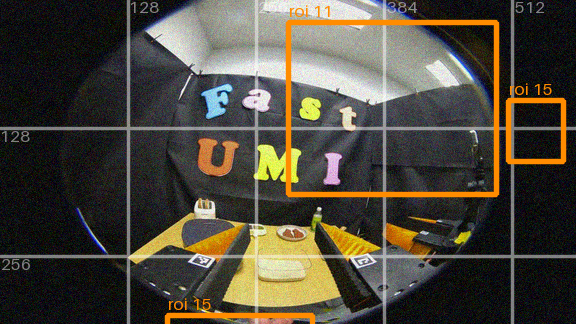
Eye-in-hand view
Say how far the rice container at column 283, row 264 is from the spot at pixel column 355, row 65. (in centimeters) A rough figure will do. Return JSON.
{"value_cm": 240}
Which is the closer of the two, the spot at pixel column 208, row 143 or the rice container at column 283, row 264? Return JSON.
{"value": "rice container at column 283, row 264"}
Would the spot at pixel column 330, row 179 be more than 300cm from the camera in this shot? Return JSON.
{"value": false}
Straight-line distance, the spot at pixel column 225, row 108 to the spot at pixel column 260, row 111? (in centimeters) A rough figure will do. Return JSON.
{"value_cm": 28}
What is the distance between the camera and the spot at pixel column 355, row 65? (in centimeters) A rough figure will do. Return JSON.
{"value_cm": 135}
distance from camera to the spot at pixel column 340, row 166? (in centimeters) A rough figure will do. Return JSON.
{"value_cm": 110}
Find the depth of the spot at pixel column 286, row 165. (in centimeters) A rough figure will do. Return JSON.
{"value_cm": 108}
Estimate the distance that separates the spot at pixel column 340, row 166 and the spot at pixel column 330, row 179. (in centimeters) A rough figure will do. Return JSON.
{"value_cm": 15}
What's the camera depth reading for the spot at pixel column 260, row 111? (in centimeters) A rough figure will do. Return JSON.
{"value_cm": 103}
